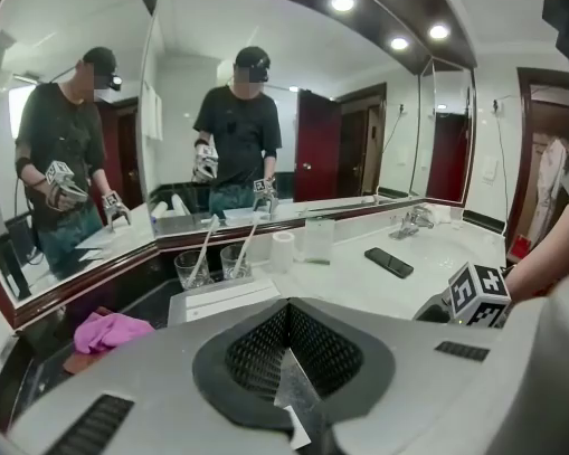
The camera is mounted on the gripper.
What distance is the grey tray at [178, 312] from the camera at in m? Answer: 0.292
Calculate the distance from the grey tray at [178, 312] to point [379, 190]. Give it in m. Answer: 1.859
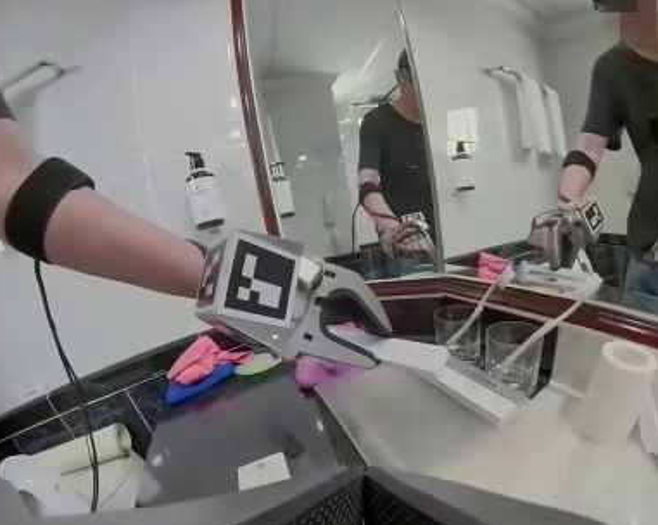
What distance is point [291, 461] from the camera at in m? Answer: 0.261
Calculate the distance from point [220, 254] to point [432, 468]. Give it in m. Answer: 0.250
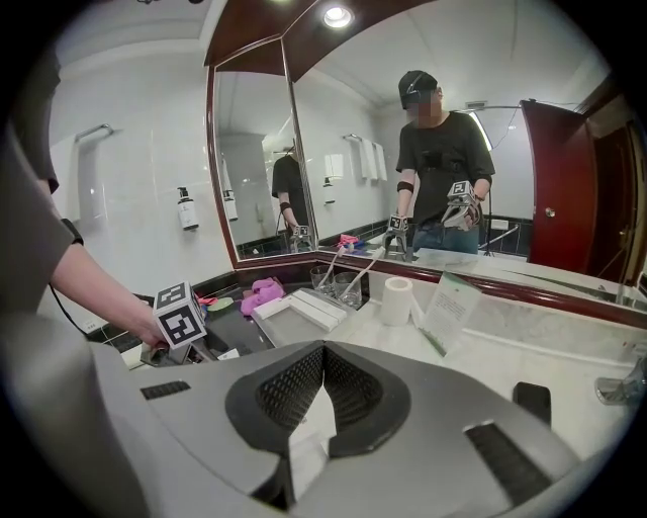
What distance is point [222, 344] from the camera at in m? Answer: 0.299
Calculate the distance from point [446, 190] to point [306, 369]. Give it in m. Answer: 0.957
